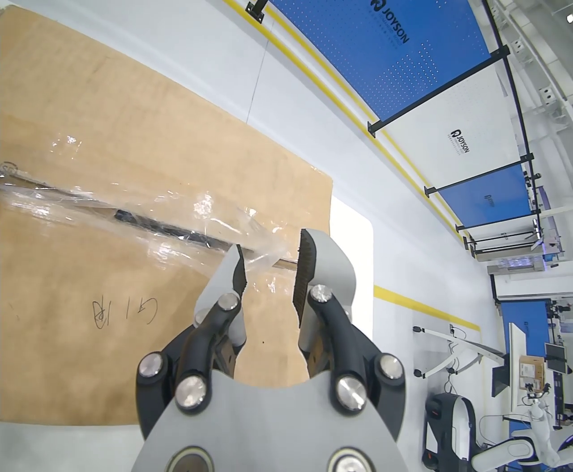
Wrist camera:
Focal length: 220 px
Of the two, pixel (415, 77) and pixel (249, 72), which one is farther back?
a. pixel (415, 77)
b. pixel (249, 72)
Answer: a
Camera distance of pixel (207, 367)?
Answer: 0.2 feet.
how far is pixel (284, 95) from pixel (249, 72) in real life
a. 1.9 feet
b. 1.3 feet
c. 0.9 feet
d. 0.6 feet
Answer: c
